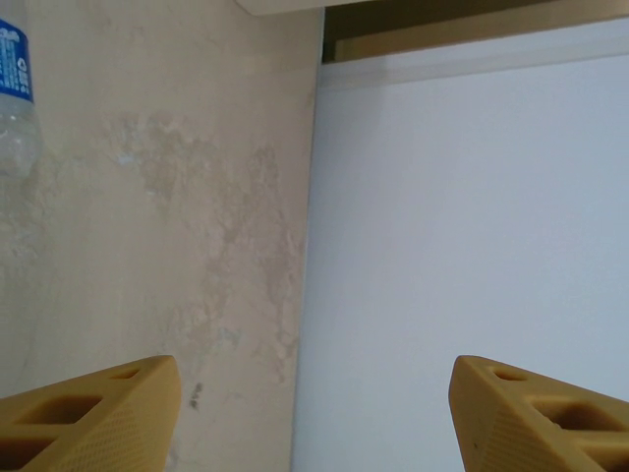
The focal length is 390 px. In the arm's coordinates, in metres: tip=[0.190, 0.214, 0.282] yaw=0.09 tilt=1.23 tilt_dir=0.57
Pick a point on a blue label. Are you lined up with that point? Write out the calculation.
Blue label: at (16, 83)
Going straight down, the gripper lands: left of the picture
Offset right in the picture ≈ 0.053 m
Offset up in the picture ≈ 0.119 m
Picture right, in the arm's axes = (cos(yaw), sin(yaw)) = (cos(0.09), sin(0.09)) = (0.996, 0.090)
Picture up, in the arm's axes = (-sin(yaw), cos(yaw)) = (-0.090, 0.996)
Move = offset right · picture right + offset up · picture up = 0.053 · (0.996, 0.090) + 0.119 · (-0.090, 0.996) = (0.042, 0.123) m
New position = tip + move = (0.190, 0.214) + (0.042, 0.123) = (0.232, 0.337) m
Distance to move = √(0.042² + 0.123²) = 0.130 m
Lined up (within 0.02 m)? 0.130 ≥ 0.02, so no
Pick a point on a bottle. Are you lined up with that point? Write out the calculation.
Bottle: at (21, 138)
Going straight down, the gripper lands: left of the picture
Offset right in the picture ≈ 0.069 m
Offset up in the picture ≈ 0.093 m
Picture right, in the arm's axes = (cos(yaw), sin(yaw)) = (cos(0.09), sin(0.09)) = (0.996, 0.090)
Picture up, in the arm's axes = (-sin(yaw), cos(yaw)) = (-0.090, 0.996)
Move = offset right · picture right + offset up · picture up = 0.069 · (0.996, 0.090) + 0.093 · (-0.090, 0.996) = (0.060, 0.099) m
New position = tip + move = (0.190, 0.214) + (0.060, 0.099) = (0.250, 0.313) m
Distance to move = √(0.060² + 0.099²) = 0.116 m
Lined up (within 0.02 m)? 0.116 ≥ 0.02, so no
